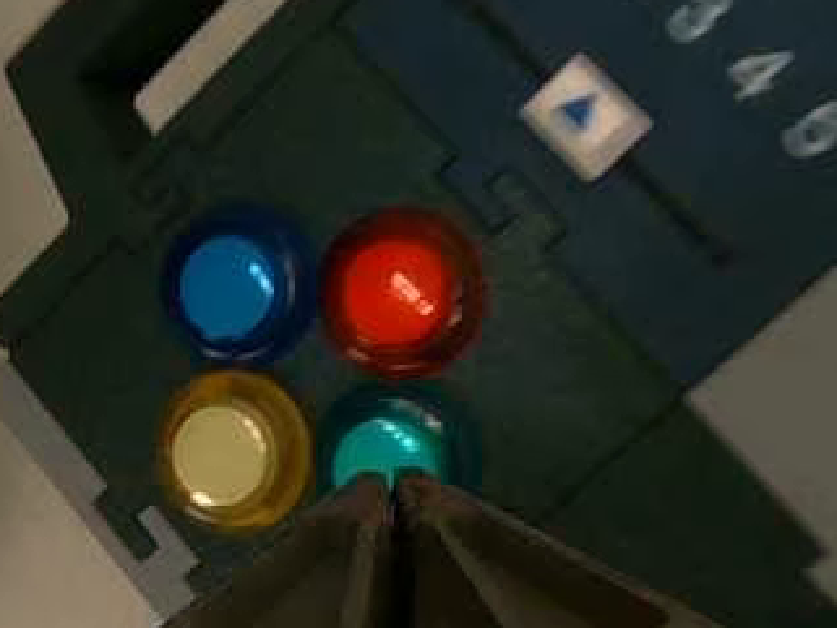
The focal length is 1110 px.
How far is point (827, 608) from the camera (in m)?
0.201
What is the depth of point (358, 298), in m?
0.218
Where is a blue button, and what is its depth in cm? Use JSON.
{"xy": [225, 290], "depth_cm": 22.6}
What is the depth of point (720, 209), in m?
0.208
